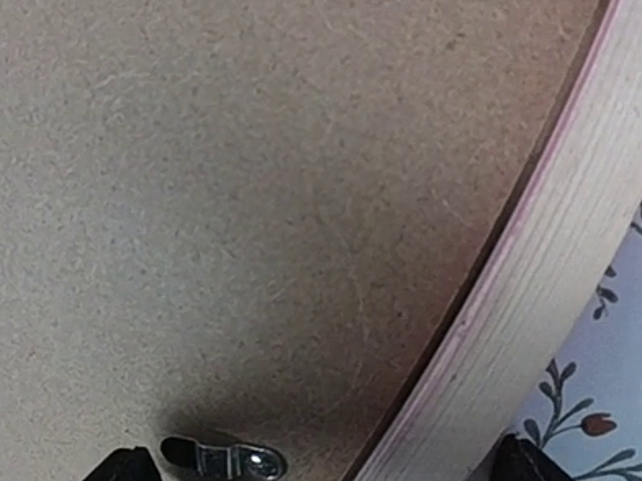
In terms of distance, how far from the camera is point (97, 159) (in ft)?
0.32

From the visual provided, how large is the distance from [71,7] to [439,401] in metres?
0.10

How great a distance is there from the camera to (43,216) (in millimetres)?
103

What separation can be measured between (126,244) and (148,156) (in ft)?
0.06

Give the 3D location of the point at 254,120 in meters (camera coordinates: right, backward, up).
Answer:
(-0.011, -0.089, 0.019)

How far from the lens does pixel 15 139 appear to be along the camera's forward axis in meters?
0.10

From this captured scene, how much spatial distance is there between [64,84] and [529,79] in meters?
0.08

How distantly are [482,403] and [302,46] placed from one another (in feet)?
0.21

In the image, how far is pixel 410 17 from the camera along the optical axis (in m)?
0.08

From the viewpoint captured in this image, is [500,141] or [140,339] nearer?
[500,141]

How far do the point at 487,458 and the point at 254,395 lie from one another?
4.6cm

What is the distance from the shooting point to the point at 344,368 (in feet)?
0.31

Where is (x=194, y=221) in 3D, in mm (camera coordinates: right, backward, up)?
(-22, -95, 3)

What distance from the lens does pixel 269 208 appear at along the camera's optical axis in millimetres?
92

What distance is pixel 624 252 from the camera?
0.279 ft

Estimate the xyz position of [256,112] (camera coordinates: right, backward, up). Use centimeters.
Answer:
(-1.0, -8.8, 2.1)

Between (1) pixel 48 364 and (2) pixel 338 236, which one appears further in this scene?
(1) pixel 48 364

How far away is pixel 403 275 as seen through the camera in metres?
0.09

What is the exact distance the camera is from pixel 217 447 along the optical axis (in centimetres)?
10.5

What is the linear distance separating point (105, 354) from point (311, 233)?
0.05m
